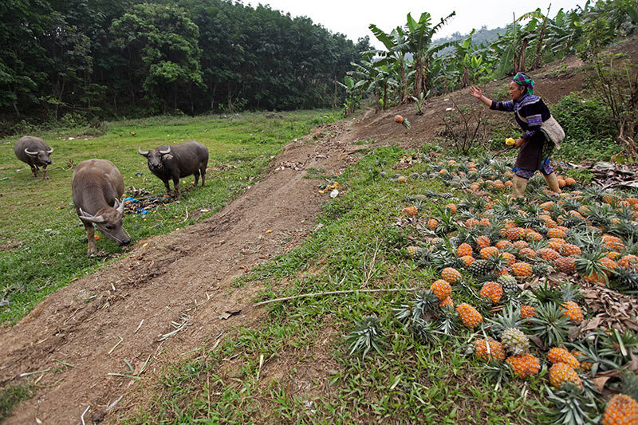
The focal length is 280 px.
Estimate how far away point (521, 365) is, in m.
1.928
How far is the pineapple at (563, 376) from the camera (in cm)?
177.7
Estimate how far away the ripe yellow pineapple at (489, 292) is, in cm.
249.0
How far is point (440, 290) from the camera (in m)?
2.508
